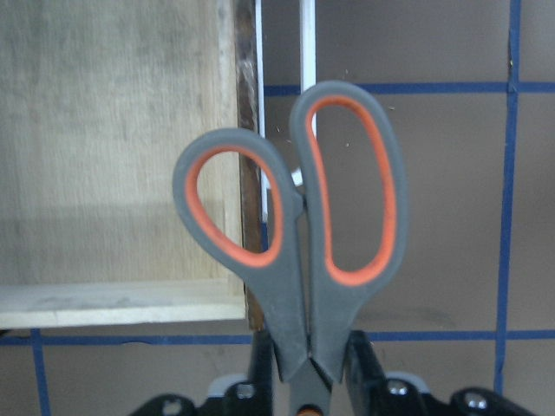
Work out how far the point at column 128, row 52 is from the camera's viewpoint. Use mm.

about 258mm

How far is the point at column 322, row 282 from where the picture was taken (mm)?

about 141mm

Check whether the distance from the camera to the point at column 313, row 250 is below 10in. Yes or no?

yes

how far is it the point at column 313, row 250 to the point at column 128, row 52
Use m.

about 0.197m

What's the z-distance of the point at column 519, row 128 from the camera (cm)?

about 37.8cm

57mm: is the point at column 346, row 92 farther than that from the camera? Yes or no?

yes

